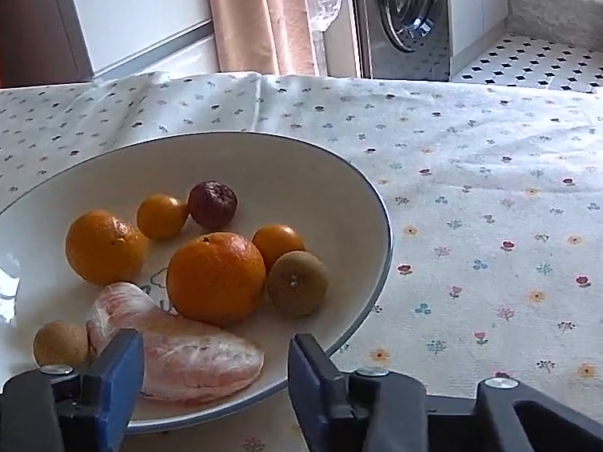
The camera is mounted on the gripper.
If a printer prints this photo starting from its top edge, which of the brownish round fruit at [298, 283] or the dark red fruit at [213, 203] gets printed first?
the dark red fruit
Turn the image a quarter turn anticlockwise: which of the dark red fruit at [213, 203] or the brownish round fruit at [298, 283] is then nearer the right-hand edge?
the brownish round fruit
